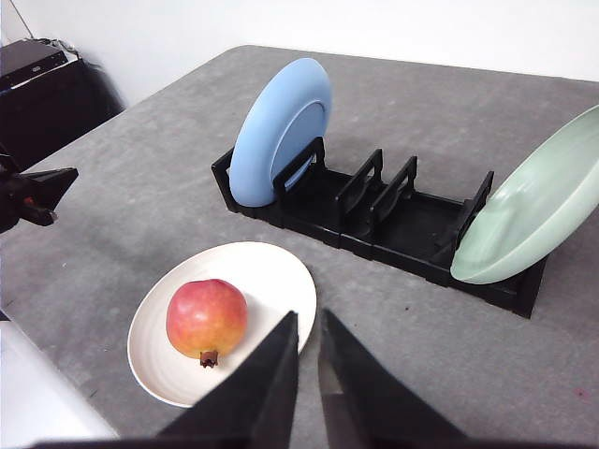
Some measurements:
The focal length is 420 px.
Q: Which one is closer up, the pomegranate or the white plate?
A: The pomegranate
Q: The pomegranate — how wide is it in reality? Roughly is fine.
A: About 8 centimetres
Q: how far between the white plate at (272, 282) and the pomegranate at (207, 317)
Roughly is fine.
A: About 10 centimetres
